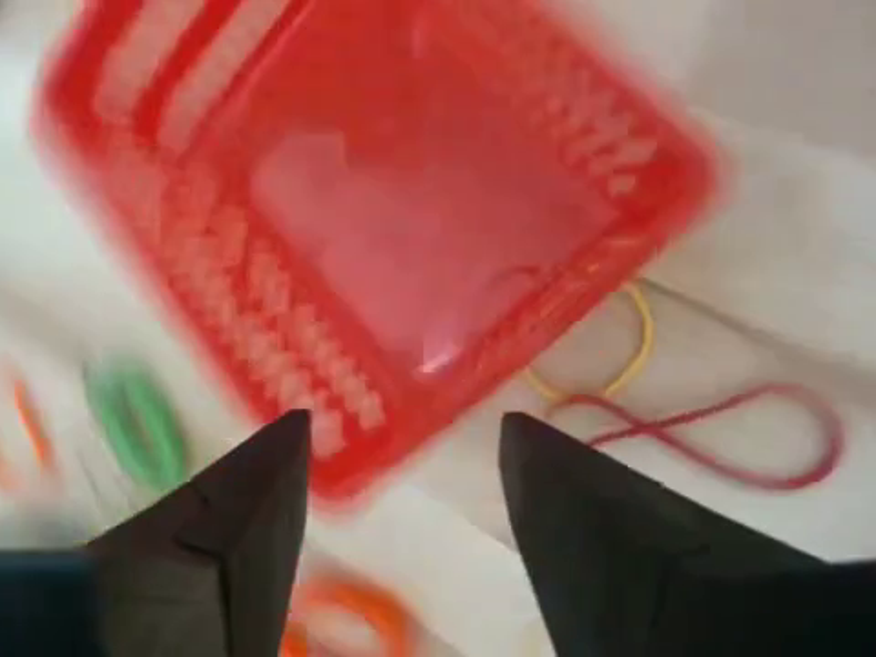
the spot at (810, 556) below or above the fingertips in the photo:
below
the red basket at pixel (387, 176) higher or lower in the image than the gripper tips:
higher
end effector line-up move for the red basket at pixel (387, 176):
0 centimeters left, 3 centimeters up
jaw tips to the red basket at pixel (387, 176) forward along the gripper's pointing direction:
10 centimeters
